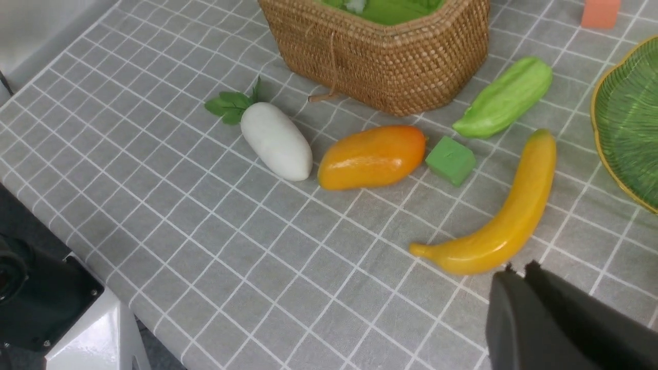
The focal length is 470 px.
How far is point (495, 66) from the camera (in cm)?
57.0
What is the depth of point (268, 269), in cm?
51.1
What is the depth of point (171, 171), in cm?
62.4
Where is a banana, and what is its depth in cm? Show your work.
Location: (504, 220)
Endpoints: (442, 268), (555, 166)
Size in the image = √((555 − 442)² + (268 − 166)²) = 152 px
Actual size ≈ 15.0 cm
Distance = focal length × actual size ÷ size in the image = 470 × 15.0 ÷ 152 = 46.4 cm
